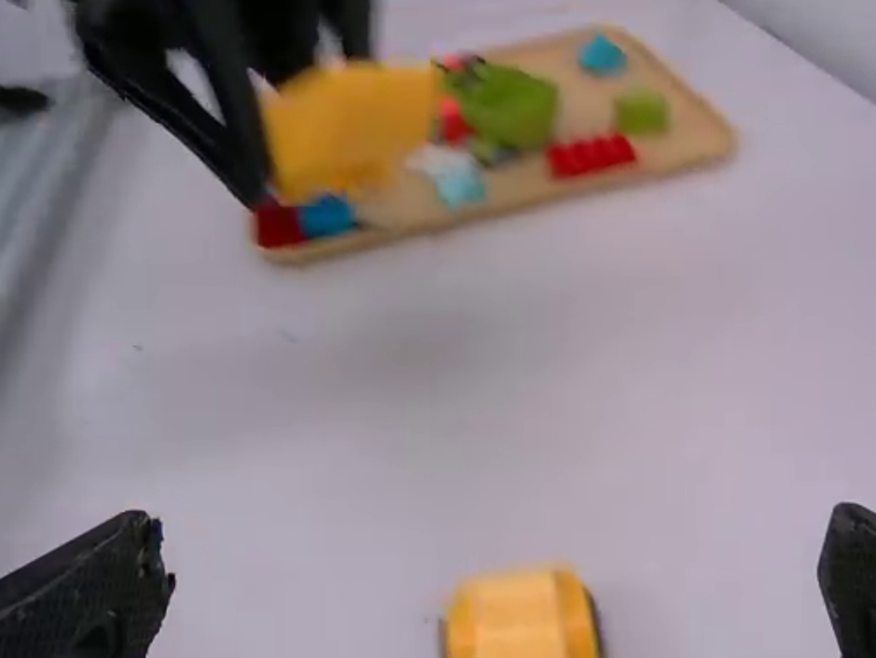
Operator: how far do the fingers have to go forward to get to the yellow car located at [522, 641]
[A] 0.093m
[B] 0.363m
[C] 0.184m
[D] 0.047m
Robot: A
Operator: Sideways move to line up with the yellow car located at [522, 641], please.
Robot: 0.011m to the right.
Operator: How should the TCP move vertically in its camera image, up or down, to point straight at the yellow car located at [522, 641]?
[A] down
[B] up
Robot: A
